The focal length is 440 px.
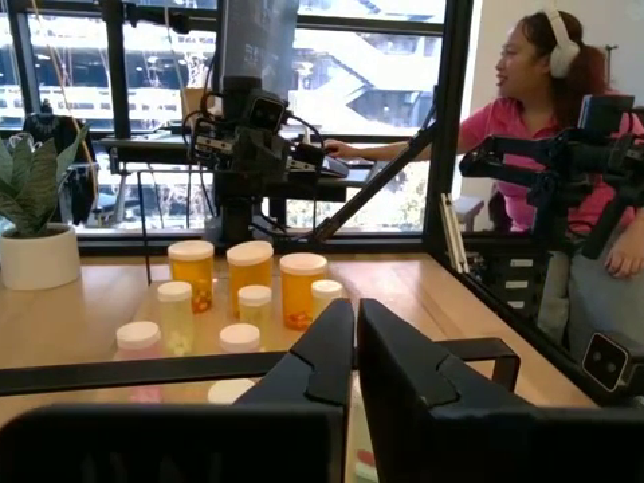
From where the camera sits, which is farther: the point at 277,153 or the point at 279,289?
the point at 277,153

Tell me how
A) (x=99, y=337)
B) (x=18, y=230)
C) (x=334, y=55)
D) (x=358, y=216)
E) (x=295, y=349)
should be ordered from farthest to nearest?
(x=334, y=55) → (x=358, y=216) → (x=18, y=230) → (x=99, y=337) → (x=295, y=349)

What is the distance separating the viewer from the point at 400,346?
7.6 centimetres

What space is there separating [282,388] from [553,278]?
90.6 cm

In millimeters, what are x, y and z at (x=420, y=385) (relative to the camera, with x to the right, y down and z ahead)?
(14, 21, 63)

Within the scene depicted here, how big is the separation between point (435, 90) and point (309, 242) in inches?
13.48

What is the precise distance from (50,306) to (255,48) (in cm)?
83.6

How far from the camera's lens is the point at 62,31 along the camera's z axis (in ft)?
9.294

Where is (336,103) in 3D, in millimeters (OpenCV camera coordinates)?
(103, -1025, 3247)

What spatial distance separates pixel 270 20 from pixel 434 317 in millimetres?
1032

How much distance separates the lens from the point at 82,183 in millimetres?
2128

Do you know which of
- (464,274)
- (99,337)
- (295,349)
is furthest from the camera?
(464,274)

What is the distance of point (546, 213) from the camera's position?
832 millimetres

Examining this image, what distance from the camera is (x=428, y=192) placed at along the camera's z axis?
785mm

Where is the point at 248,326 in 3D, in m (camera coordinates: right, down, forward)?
(-0.049, 0.057, 0.290)

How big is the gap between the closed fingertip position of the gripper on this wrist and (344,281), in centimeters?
55.5

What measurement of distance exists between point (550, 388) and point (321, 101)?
306.7 centimetres

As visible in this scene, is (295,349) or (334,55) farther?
(334,55)

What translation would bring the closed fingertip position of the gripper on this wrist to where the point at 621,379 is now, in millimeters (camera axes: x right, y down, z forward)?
(262, 104, 281)

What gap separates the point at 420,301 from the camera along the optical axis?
596 millimetres

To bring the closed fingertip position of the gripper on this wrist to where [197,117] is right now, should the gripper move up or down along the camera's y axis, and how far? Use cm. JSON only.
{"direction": "up", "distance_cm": 18.6}

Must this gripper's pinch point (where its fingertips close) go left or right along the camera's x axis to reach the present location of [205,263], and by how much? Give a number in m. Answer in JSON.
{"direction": "left", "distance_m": 0.127}

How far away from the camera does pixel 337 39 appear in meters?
3.141

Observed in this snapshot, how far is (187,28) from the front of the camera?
119.8cm

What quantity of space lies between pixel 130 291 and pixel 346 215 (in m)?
0.379

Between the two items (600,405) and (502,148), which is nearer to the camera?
(600,405)

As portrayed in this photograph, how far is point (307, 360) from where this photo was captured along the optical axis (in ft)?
0.232
